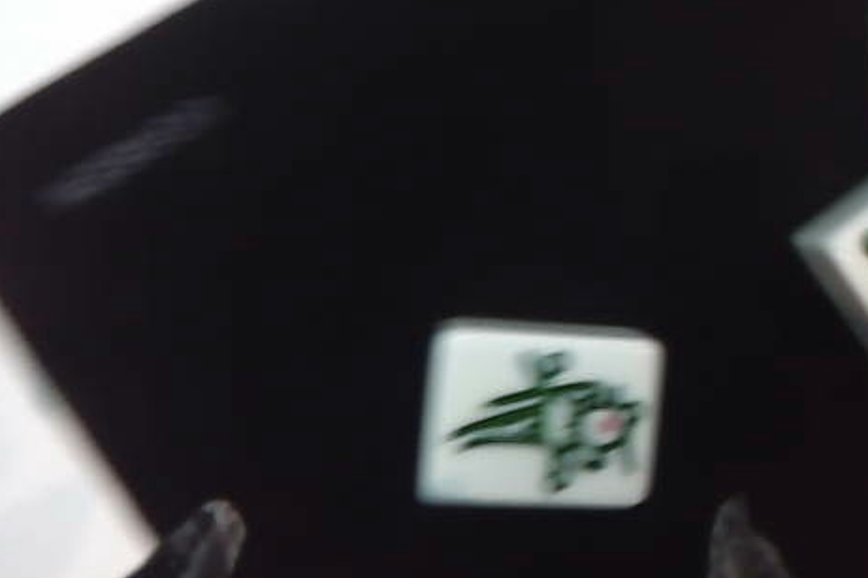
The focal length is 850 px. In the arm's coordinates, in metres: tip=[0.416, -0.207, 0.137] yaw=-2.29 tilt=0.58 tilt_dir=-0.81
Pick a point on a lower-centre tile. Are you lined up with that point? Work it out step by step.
Lower-centre tile: pixel (539, 411)
Going straight down, the gripper lands at: (478, 427)
Offset right in the picture: about 0.012 m
Offset up in the picture: about 0.003 m
Picture right, in the arm's axes = (cos(yaw), sin(yaw)) = (cos(-2.29), sin(-2.29)) = (-0.659, -0.752)
Picture up, in the arm's axes = (-sin(yaw), cos(yaw)) = (0.752, -0.659)
Move = offset right * picture right + offset up * picture up = 0.012 * (-0.659, -0.752) + 0.003 * (0.752, -0.659) = (-0.006, -0.011) m
Target = tip + move = (0.416, -0.207) + (-0.006, -0.011) = (0.410, -0.218) m
Length of the move = sqrt((-0.006)^2 + (-0.011)^2) = 0.013 m
Lined up (within 0.02 m)? 0.013 < 0.02, so yes
